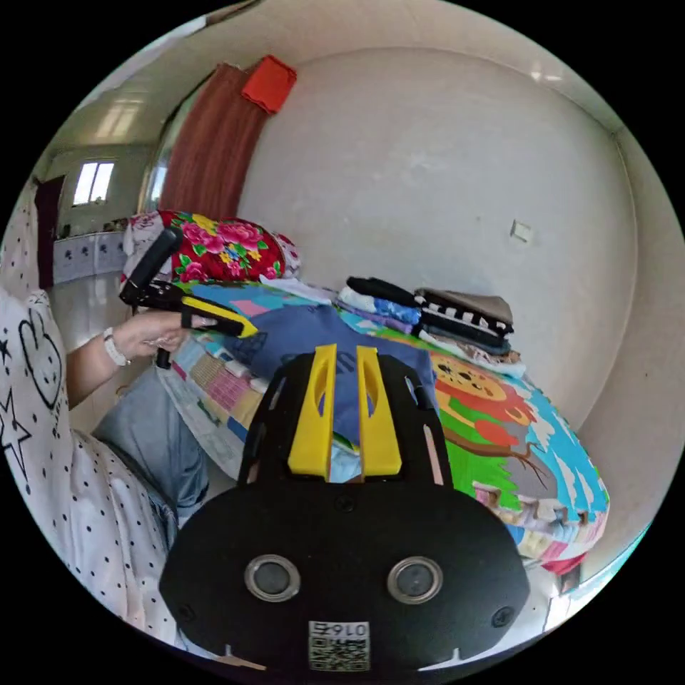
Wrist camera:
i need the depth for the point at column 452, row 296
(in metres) From the viewpoint of this photo, the point at column 452, row 296 is 0.845 m away.
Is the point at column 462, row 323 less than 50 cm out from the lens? no
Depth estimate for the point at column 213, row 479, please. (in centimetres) Seen from the camera, the point at column 213, row 479 lies at a depth of 56.0 cm.
